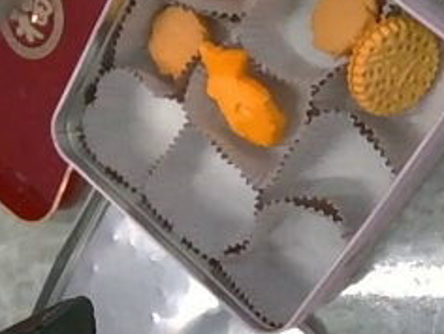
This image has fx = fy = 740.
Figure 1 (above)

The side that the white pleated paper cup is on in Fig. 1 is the left.
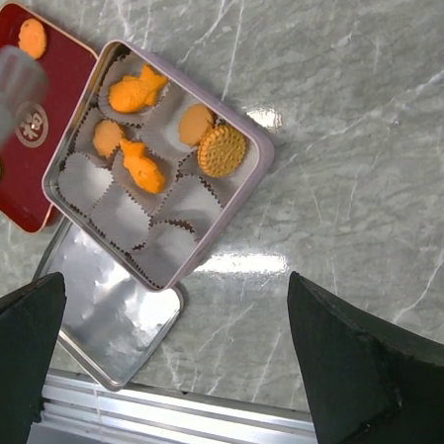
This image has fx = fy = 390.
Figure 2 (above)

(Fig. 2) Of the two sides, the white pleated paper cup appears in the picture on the left.
